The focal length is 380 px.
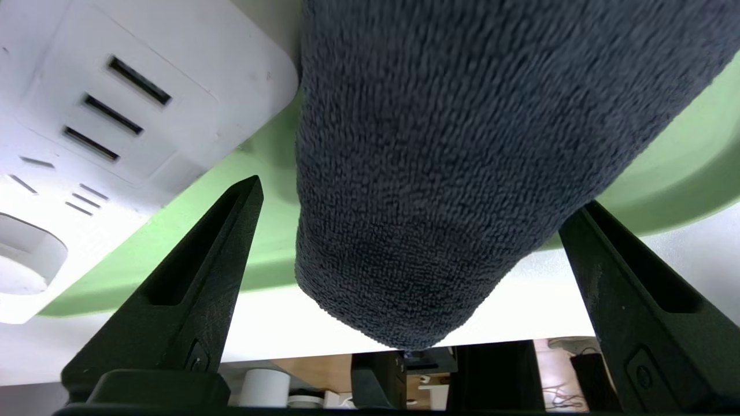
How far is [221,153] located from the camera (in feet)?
0.310

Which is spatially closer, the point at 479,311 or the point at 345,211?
the point at 345,211

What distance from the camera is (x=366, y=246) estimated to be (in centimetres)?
9.5

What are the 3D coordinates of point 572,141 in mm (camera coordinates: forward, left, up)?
(67, -36, 12)

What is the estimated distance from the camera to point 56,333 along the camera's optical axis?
1.006ft

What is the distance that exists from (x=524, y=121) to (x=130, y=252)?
203 mm

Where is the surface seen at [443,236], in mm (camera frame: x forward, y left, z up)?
(87, -16, -6)

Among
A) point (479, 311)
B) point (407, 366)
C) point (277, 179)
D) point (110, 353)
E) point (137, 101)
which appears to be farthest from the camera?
point (407, 366)

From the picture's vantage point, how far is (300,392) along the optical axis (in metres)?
3.509

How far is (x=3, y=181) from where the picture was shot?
0.351 feet

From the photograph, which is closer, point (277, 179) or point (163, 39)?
point (163, 39)

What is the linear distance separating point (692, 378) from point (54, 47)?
13.3cm

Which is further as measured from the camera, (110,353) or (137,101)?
(137,101)

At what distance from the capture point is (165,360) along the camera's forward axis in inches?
2.51

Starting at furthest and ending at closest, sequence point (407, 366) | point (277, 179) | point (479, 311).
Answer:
point (407, 366) > point (479, 311) > point (277, 179)

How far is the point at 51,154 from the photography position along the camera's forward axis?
0.097 meters

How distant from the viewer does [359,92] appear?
6.8 cm

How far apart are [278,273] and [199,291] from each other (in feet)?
0.377

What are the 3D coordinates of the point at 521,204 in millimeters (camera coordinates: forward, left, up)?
(78, -31, 1)

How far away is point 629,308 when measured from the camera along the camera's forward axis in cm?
7.9

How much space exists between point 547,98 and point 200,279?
7.5cm

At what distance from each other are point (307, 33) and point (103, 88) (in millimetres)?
49

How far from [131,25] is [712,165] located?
17.0 centimetres
